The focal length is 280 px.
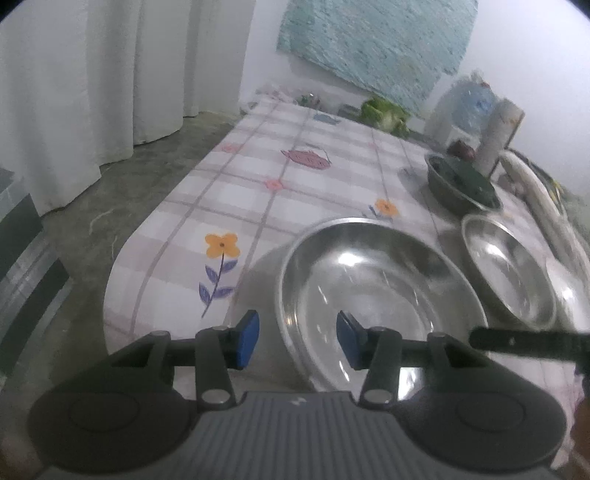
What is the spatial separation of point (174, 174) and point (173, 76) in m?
0.619

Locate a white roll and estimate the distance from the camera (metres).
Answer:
(498, 137), 1.579 metres

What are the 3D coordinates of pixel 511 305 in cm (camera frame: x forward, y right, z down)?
(27.4, 28.0, 7.1)

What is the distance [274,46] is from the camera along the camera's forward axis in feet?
5.417

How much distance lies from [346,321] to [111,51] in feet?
4.038

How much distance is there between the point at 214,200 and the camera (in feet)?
0.914

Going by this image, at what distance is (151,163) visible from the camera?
1103mm

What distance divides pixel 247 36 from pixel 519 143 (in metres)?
2.186

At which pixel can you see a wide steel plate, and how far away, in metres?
[380, 295], 0.220 metres

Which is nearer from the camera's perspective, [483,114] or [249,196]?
[249,196]

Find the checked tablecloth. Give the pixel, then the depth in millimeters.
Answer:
[258, 177], 327 millimeters

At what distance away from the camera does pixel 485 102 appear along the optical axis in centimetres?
140.3

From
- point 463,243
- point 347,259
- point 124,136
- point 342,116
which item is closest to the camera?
point 347,259

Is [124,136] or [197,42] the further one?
[197,42]

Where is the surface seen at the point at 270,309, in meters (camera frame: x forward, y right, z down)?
(0.201, -0.020, 0.044)

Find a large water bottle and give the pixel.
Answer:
[468, 103]

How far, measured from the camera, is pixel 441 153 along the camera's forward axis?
2.523 ft

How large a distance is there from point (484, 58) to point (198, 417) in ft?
7.951

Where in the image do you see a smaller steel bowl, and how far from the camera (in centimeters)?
[461, 185], 36.8 centimeters

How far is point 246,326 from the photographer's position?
113mm

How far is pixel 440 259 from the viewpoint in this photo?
0.735ft

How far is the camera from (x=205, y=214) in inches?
10.21
